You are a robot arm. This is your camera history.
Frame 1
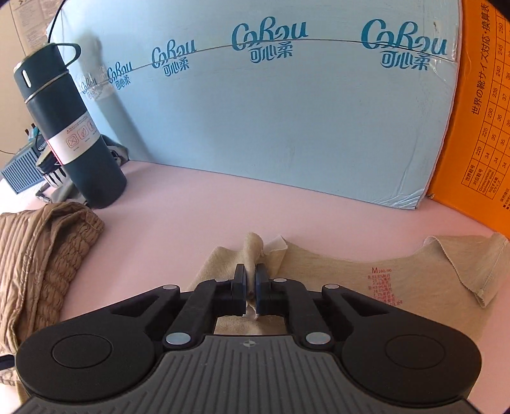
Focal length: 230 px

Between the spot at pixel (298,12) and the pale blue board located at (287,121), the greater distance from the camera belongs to the pale blue board located at (287,121).
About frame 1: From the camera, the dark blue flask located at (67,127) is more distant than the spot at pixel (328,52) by 8.0 centimetres.
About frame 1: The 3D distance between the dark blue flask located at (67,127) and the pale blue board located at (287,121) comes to 23.5 centimetres.
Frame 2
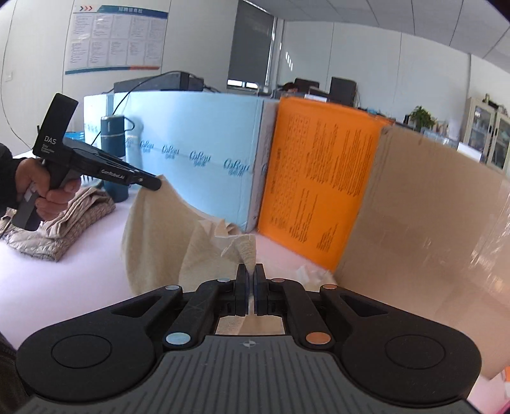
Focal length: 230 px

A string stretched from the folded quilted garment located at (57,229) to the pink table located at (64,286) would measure 12.8 centimetres.
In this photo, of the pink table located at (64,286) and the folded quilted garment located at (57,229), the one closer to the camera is the pink table.
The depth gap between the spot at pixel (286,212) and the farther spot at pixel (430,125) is 187.8 centimetres.
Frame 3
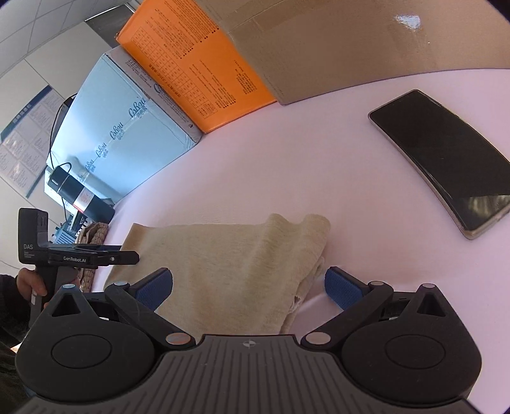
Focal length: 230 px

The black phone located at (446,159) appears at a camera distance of 12.6 centimetres.
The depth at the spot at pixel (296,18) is 20.3 centimetres.
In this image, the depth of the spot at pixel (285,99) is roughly 32.2 centimetres.
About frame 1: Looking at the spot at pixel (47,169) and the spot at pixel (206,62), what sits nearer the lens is the spot at pixel (206,62).
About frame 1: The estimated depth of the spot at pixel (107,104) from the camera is 24.8 centimetres.
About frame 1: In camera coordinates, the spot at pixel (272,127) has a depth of 18.4 centimetres.
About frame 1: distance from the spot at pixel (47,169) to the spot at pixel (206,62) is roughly 34.3 centimetres
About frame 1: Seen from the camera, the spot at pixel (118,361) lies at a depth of 4.4 centimetres.
